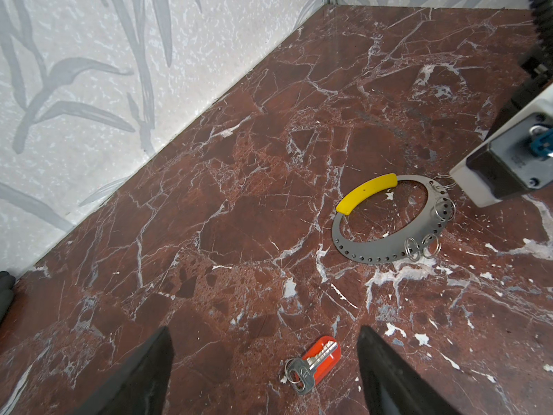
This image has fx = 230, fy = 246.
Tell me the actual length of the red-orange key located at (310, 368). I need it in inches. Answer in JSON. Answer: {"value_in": 2.1}
